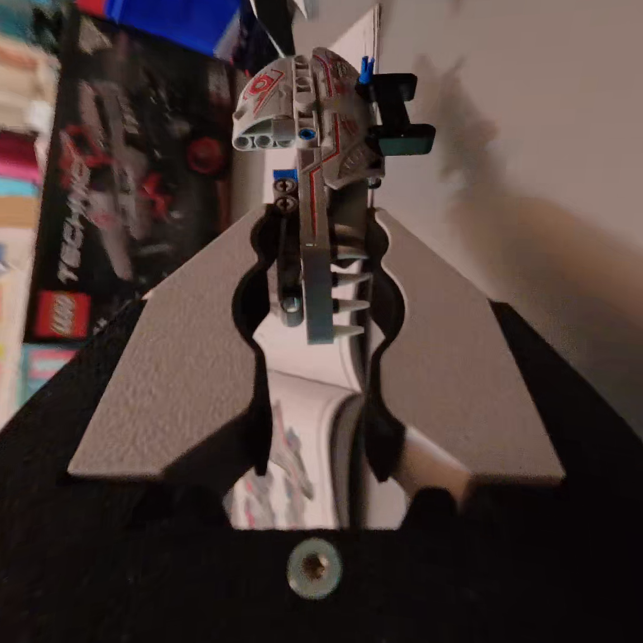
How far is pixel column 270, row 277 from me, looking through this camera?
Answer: 144 mm.
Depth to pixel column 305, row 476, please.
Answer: 222 mm.
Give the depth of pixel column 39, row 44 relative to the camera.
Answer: 1984 mm.
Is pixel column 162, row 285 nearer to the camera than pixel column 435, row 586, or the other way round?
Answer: Pixel column 435, row 586.
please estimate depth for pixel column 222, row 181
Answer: 377 mm.
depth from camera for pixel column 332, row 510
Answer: 205 mm.
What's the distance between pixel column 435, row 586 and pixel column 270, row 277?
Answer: 104 mm.
